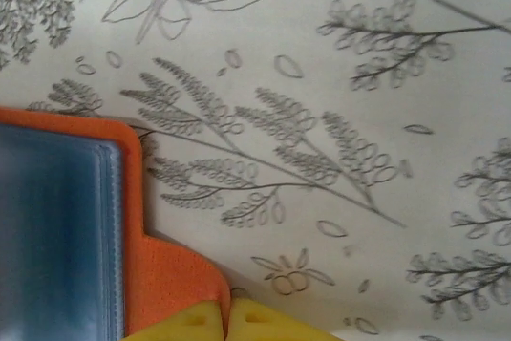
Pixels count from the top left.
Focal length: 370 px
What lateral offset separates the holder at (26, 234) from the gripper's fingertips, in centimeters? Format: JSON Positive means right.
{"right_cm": -5.9}
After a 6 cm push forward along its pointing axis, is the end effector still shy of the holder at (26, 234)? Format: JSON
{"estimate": false}
